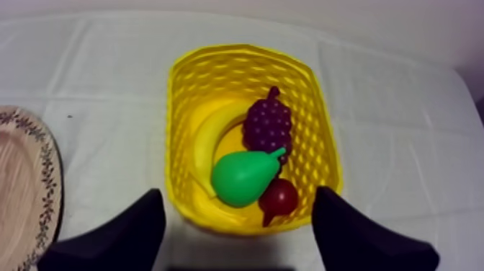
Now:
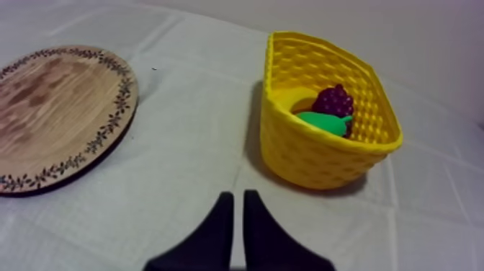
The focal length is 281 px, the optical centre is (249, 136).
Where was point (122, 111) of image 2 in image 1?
[51, 191]
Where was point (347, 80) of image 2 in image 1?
[283, 81]
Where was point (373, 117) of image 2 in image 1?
[314, 137]
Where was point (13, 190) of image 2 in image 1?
out of view
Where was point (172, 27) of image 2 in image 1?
[82, 41]
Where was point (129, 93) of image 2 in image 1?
[52, 165]
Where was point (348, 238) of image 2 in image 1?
out of view
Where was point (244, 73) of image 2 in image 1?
[164, 87]
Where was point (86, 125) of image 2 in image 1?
[28, 214]
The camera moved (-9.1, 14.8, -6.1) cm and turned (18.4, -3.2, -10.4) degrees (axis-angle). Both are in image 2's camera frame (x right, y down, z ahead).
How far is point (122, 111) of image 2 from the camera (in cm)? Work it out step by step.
In image 1: (51, 191)
Lens distortion: too large to triangulate
Estimated depth ≈ 33.6 cm
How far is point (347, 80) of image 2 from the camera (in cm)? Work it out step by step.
In image 1: (283, 81)
Lens distortion: too large to triangulate
Estimated depth ≈ 42.7 cm
